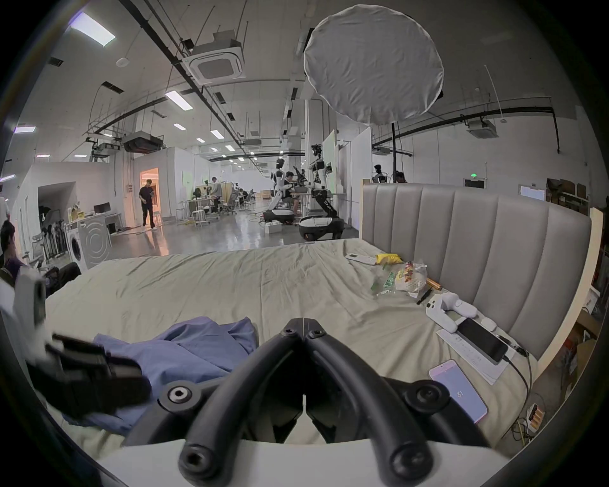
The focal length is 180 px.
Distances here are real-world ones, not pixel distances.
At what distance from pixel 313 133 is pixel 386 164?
4.53 m

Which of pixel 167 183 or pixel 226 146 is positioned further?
pixel 226 146

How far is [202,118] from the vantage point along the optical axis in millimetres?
5221

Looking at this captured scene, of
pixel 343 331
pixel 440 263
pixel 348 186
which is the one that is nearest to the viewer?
pixel 343 331

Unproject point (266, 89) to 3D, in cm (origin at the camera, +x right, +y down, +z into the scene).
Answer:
(-137.8, -550.3, 480.0)

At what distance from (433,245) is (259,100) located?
300.23 inches

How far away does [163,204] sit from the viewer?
542.4cm

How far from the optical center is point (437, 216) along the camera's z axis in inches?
20.23

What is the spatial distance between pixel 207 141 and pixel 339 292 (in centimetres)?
845.6

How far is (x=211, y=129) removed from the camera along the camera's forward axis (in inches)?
220.72

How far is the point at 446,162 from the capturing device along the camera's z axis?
5087mm

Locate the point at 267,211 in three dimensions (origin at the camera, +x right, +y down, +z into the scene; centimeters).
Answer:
(-85.3, -72.6, 398.7)

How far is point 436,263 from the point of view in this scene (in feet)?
1.75

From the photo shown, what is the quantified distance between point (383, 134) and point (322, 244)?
30.620 ft

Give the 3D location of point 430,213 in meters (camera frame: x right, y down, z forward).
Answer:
(0.456, -0.109, 0.545)

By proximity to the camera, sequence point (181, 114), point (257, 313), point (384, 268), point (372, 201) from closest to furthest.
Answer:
point (257, 313)
point (384, 268)
point (372, 201)
point (181, 114)

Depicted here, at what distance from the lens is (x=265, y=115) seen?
6.17m

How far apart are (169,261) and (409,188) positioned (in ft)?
4.03

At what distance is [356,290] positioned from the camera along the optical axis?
1.803 ft

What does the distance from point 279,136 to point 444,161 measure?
6923 mm

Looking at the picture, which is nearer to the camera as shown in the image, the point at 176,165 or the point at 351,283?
the point at 351,283

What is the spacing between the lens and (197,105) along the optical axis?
4275 mm
